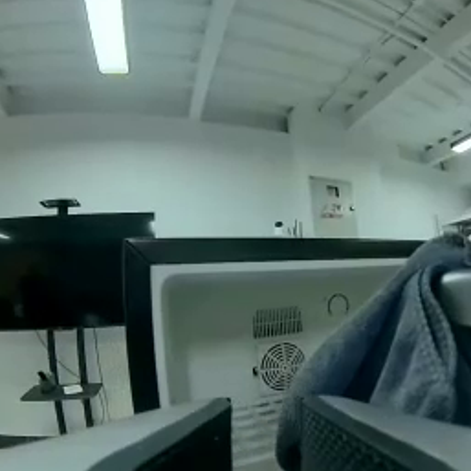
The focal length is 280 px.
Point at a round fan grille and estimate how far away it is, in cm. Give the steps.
Location: (283, 360)
Endpoints: (266, 384), (292, 344)
Size in pixels = √((292 − 266)² + (384 − 344)²) = 48 px
Actual size ≈ 7.9 cm
Distance = focal length × actual size ÷ size in pixels = 280 × 7.9 ÷ 48 = 46.1 cm
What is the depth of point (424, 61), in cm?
165.9
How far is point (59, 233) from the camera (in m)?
1.49
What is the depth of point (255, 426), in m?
0.33
